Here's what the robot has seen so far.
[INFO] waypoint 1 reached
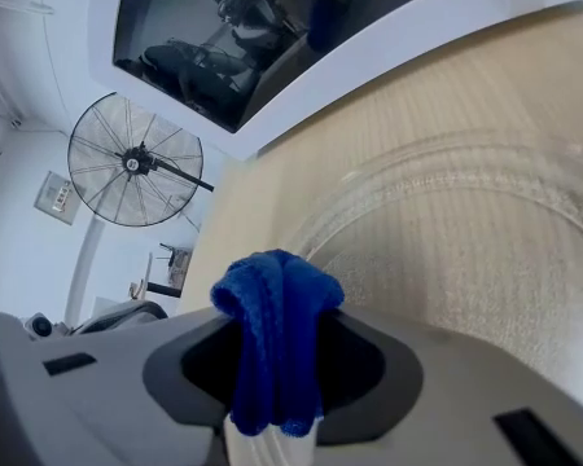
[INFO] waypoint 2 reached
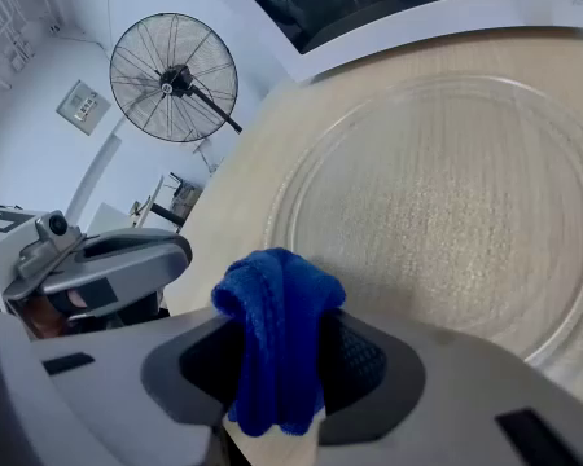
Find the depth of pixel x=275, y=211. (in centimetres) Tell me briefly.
It's roughly 18.8 centimeters from the lens.
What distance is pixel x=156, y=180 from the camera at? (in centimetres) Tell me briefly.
About 210.3 centimeters from the camera.
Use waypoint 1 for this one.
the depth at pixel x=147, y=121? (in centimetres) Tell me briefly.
119.0 centimeters, roughly.
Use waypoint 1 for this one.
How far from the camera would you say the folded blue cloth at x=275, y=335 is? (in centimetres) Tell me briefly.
It's 8.8 centimeters away.
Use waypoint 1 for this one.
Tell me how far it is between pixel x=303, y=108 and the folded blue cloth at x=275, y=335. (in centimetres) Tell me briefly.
Around 18.8 centimeters.
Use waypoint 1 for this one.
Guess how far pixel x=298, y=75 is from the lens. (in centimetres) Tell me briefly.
About 13.5 centimeters.
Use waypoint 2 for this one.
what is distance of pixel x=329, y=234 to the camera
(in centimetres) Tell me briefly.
13.9 centimeters, roughly.
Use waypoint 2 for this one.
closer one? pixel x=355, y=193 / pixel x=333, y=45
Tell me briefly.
I'd say pixel x=355, y=193.
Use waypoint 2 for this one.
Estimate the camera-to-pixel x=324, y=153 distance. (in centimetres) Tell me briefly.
Pixel x=324, y=153 sits about 17.9 centimeters away.
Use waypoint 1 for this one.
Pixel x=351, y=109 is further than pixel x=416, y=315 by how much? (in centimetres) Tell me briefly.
My estimate is 7.7 centimeters.
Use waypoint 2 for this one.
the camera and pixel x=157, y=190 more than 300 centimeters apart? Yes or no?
no
